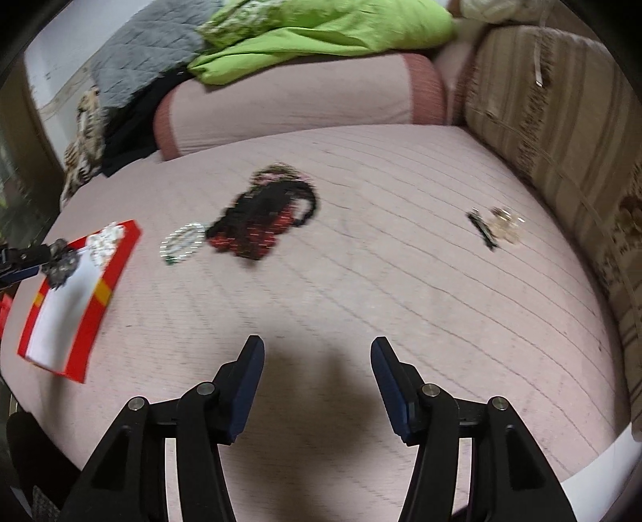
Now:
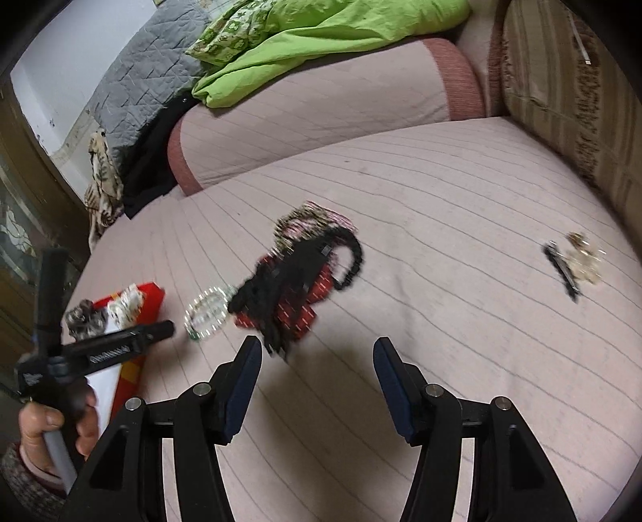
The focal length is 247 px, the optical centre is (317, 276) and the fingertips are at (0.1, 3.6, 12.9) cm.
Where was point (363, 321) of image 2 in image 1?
[313, 245]
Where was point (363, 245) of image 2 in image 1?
[319, 199]
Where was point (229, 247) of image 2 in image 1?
[207, 198]
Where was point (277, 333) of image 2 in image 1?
[244, 248]
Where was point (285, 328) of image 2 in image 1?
[251, 245]
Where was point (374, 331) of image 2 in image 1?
[321, 252]
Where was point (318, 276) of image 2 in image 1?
[282, 211]
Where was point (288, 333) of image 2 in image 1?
[253, 248]
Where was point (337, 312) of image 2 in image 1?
[293, 240]
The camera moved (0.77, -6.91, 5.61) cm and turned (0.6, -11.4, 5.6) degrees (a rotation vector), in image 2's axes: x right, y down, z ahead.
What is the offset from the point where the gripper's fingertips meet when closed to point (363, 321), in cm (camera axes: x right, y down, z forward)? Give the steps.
In image 1: (313, 245)
Lens distortion: small
With the camera's turn undone = (313, 245) rotated by (-0.6, 11.4, -5.6) degrees = (360, 245)
Parallax in y = 245 - 321 = -76 px
Pixels from centre = 245 - 276 = -31 px
Depth = (focal length * move down - pixels from centre * move ahead) / parallax = (247 * (-6.91) - (-31) * 5.61) / (-76) = (-1706.77 - (-173.91)) / (-76) = -1532.86 / (-76) = 20.2 cm
Right of the camera = (x - centre x) * depth / focal length = (363 - 317) * 20.2 / 247 = 3.8 cm
Down from the camera = (y - centre y) * depth / focal length = (321 - 276) * 20.2 / 247 = 3.7 cm
From the fingertips = (right, down, depth) - fingertips = (3.8, 3.7, 20.2) - (0.1, 3.6, 12.9) = (3.7, 0.1, 7.3) cm
Between the fingers? no
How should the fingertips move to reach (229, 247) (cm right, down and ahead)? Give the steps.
In image 1: (207, 198)
Lens distortion: too large to triangulate
Estimated depth ≈ 33.3 cm
Right of the camera ≈ -12.4 cm
Down from the camera ≈ -4.1 cm
From the fingertips = (right, down, depth) - fingertips = (-12.4, -4.1, 33.3) - (0.1, 3.6, 12.9) = (-12.5, -7.7, 20.4) cm
Between the fingers? no
